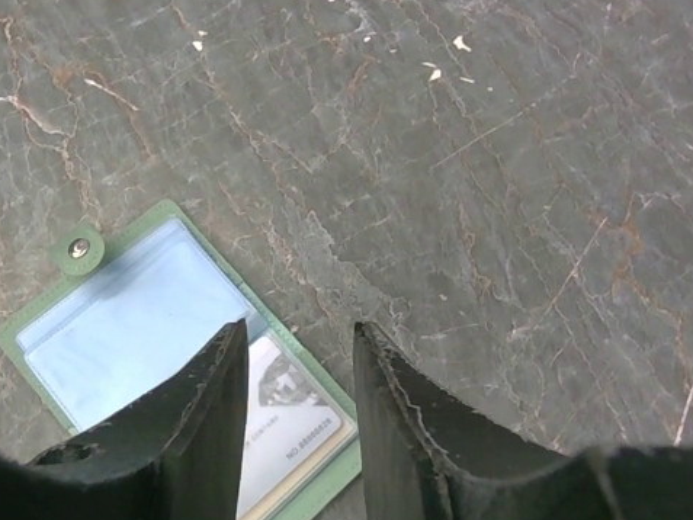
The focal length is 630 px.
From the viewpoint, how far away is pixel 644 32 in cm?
36.4

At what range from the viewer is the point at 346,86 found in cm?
33.6

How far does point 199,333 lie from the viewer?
28.3cm

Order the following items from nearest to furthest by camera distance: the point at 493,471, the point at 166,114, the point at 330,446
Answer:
1. the point at 493,471
2. the point at 330,446
3. the point at 166,114

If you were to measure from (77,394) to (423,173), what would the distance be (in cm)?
19.8

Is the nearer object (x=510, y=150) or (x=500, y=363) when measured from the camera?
(x=500, y=363)

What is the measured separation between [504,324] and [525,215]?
0.191 feet

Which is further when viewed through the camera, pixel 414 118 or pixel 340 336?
pixel 414 118

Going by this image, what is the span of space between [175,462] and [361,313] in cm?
23.7

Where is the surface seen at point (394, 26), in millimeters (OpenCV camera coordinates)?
(26, -129, 349)

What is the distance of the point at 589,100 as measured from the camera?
34.9 cm

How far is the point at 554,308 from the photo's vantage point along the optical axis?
31.5 cm

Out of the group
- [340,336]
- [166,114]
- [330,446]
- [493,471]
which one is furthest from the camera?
[166,114]

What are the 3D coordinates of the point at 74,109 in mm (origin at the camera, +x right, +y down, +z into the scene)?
(-141, -78, 316)

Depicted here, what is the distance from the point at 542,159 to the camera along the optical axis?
0.336 m

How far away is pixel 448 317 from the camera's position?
30.8 centimetres

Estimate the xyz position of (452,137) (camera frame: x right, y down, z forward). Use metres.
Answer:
(0.055, -0.064, 0.334)

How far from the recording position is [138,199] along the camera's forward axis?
1.008ft

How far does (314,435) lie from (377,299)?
0.234ft

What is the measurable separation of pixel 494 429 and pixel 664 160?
1.006ft

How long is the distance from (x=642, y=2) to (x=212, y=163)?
0.263m

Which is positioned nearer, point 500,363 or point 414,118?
point 500,363

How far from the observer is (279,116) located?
1.072ft
